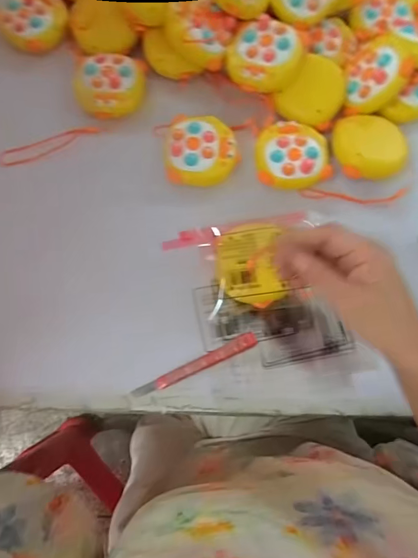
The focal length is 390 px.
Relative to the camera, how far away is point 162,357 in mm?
594

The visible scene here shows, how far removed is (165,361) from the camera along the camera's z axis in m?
0.593

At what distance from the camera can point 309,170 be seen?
453 mm

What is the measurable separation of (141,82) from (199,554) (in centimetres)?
49.0

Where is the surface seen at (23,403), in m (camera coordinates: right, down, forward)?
(-0.189, 0.127, 0.401)

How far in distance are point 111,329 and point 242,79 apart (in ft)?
1.240

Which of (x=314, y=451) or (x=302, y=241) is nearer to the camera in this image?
(x=302, y=241)

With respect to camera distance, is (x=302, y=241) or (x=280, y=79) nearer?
(x=302, y=241)

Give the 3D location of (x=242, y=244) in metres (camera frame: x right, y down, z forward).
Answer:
(0.035, -0.036, 0.411)

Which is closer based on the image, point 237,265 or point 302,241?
point 302,241

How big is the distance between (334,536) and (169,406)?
0.205m

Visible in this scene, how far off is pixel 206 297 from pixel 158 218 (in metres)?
0.195

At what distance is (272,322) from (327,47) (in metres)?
0.365

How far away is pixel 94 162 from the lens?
526mm

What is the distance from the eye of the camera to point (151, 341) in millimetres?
593

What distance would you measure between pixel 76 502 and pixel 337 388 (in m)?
0.282

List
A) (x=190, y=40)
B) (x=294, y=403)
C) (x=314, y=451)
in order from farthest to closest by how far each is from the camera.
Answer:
(x=190, y=40) > (x=294, y=403) > (x=314, y=451)

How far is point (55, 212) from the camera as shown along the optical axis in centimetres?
52.6

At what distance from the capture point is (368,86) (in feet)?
1.504

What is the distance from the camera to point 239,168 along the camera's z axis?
0.523 m

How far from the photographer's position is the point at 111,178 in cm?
54.4

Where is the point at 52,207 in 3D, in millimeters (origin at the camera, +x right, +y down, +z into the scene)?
(-208, -95, 522)

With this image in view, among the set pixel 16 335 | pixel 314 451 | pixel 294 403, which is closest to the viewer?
pixel 314 451
